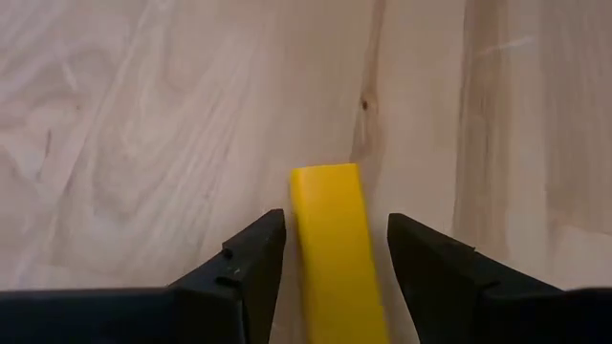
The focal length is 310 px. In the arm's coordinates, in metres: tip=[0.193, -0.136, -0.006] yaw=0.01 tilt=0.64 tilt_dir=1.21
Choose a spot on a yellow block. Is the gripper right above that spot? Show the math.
Yellow block: at (329, 249)
Going straight down, the gripper lands at: (337, 229)
Error right in the image: about -0.004 m
Error up in the image: about -0.007 m
Image right, in the arm's axes = (cos(yaw), sin(yaw)) = (cos(0.01), sin(0.01)) = (1.000, 0.010)
Image up, in the arm's axes = (-sin(yaw), cos(yaw)) = (-0.010, 1.000)
Move = error right * image right + error up * image up = -0.004 * (1.000, 0.010) + (-0.007) * (-0.010, 1.000) = (-0.004, -0.007) m
Target = tip + move = (0.193, -0.136) + (-0.004, -0.007) = (0.189, -0.143) m
Distance to move = sqrt((-0.004)^2 + (-0.007)^2) = 0.008 m
Lined up (within 0.02 m)? 0.008 < 0.02, so yes
